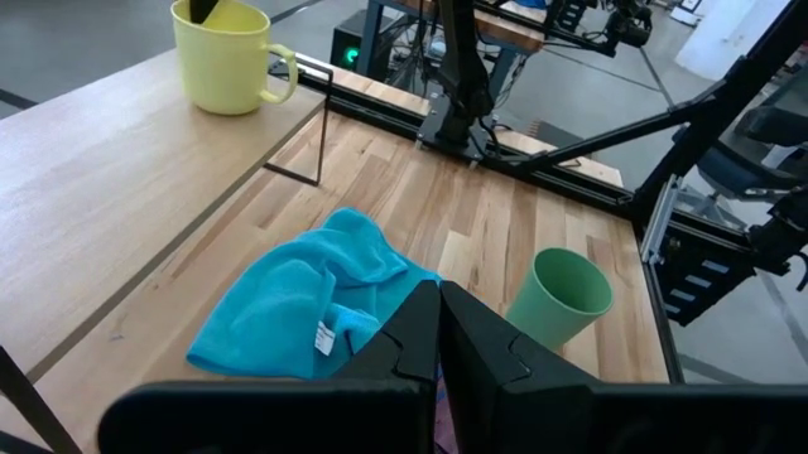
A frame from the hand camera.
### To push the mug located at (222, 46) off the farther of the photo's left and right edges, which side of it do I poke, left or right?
left

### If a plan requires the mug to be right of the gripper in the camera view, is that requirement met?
no

